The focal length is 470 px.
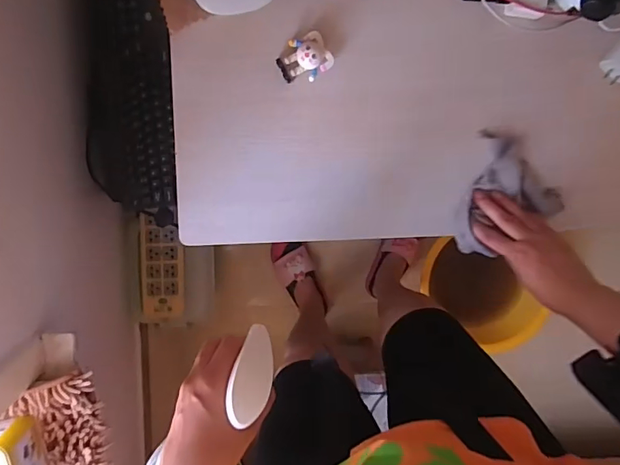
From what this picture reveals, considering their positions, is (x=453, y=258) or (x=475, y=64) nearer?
(x=475, y=64)

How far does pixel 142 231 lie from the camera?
3.401 ft

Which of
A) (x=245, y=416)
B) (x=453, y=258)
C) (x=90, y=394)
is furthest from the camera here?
(x=453, y=258)

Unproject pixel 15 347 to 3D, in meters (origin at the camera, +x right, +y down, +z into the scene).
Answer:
(-0.373, 0.145, 0.581)

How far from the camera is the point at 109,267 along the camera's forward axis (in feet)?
3.521

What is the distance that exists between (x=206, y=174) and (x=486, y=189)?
13.99 inches

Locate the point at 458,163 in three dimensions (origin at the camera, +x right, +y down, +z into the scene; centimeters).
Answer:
(18.9, -8.9, 60.1)

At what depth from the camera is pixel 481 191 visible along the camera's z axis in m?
0.612

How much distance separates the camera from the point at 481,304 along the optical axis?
1.436 meters

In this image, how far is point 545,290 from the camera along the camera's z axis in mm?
552

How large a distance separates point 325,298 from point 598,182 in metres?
0.868

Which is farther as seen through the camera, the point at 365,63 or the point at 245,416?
the point at 365,63

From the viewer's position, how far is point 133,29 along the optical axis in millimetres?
736

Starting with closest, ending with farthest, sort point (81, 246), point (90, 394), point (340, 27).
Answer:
1. point (340, 27)
2. point (90, 394)
3. point (81, 246)

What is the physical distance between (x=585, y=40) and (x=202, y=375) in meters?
0.613

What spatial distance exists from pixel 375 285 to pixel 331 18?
844 millimetres

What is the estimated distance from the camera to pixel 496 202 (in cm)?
61.3

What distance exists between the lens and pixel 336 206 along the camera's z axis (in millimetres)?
623

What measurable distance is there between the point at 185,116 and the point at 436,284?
1.093m

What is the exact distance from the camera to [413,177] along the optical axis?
24.15 inches

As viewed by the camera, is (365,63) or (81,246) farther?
(81,246)

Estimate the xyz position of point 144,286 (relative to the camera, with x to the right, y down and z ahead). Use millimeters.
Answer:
(-380, 122, 1055)

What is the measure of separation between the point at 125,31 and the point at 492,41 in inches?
22.00
